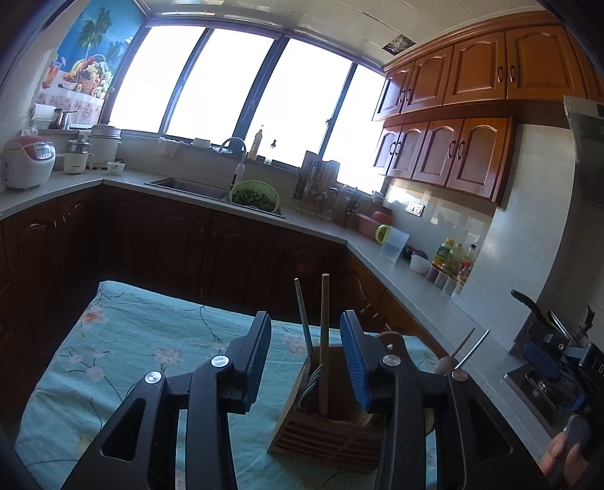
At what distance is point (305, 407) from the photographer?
0.17 meters

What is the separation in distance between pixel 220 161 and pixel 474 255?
1.66 metres

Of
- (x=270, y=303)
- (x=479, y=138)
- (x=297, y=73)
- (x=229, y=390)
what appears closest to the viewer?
(x=229, y=390)

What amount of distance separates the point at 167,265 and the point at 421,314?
3.932ft

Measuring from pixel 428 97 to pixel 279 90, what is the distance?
112.4 centimetres

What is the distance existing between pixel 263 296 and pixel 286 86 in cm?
159.6

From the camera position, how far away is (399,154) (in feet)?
4.47

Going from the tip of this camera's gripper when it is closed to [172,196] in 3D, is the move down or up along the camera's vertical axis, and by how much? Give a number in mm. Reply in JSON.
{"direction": "up", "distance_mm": 333}

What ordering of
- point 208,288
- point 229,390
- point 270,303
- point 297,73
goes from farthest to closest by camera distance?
point 297,73
point 270,303
point 208,288
point 229,390

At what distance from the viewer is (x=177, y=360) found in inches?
10.94

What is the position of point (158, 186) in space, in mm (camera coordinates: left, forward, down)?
(788, 1019, -387)

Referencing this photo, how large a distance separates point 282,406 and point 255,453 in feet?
0.29

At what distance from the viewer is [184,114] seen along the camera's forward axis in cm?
138.9

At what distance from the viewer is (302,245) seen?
121.0cm

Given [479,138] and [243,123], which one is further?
[243,123]

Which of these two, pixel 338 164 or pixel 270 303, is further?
pixel 338 164

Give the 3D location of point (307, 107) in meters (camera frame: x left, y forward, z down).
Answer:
(-0.012, 1.572, -1.197)

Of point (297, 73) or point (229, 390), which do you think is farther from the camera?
point (297, 73)

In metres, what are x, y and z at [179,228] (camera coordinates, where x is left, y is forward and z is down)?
(0.635, 1.039, -0.146)

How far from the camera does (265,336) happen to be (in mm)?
103

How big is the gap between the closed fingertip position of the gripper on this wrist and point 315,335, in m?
0.35

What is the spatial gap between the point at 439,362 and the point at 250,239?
105.0 cm

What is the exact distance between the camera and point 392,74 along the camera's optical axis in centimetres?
135.6

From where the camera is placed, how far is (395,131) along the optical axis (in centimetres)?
144.3

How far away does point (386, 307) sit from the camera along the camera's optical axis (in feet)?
2.65

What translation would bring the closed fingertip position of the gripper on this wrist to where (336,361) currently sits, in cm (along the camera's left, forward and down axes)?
(-3.1, 8.1, 6.7)

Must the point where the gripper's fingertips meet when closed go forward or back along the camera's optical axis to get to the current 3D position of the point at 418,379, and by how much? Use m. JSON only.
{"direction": "back", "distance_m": 0.064}
